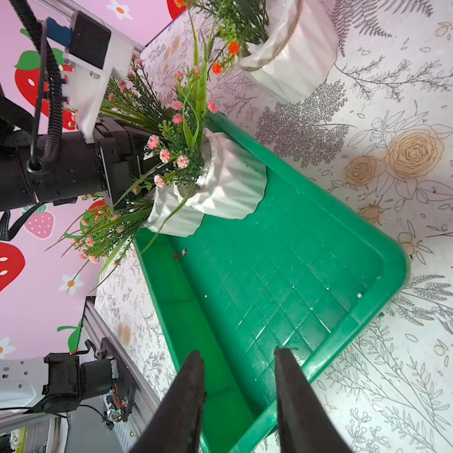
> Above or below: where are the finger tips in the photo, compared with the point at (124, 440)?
above
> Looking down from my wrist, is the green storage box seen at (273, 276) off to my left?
no
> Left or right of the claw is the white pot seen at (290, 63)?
right
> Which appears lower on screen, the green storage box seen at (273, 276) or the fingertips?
the fingertips
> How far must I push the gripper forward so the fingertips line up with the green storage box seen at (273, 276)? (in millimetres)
169 millimetres
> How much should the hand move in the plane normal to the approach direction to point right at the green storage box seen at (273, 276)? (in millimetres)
right: 38 millimetres / down: 91 millimetres
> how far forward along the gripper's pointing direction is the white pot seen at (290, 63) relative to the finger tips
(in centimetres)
22.3 centimetres
